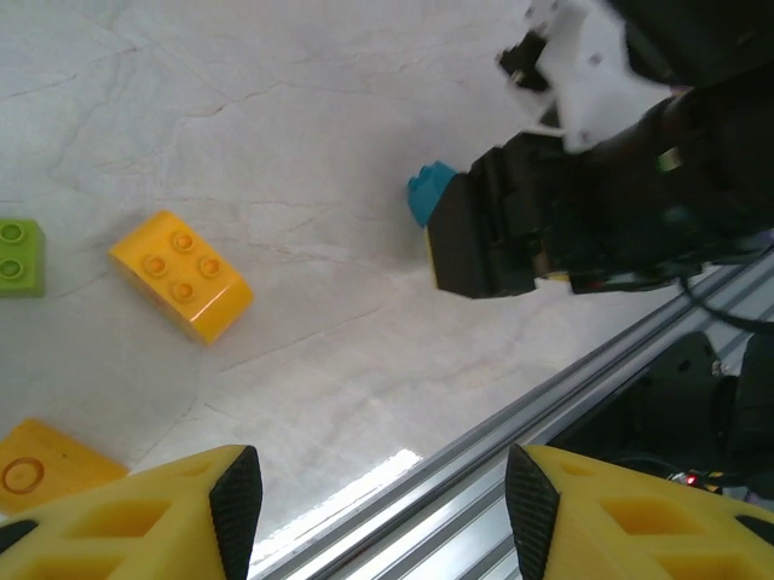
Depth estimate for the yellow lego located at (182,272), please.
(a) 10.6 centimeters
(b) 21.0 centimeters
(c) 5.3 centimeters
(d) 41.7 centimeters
b
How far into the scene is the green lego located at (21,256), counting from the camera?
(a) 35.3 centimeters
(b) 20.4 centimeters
b
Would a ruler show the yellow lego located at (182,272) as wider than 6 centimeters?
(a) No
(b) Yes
a
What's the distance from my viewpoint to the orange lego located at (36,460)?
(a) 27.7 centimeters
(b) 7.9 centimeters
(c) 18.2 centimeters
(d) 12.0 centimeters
c
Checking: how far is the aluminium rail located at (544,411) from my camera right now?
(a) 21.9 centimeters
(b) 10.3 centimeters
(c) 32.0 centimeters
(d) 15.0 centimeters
c
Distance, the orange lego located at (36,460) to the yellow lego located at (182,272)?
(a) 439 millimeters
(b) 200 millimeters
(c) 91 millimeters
c
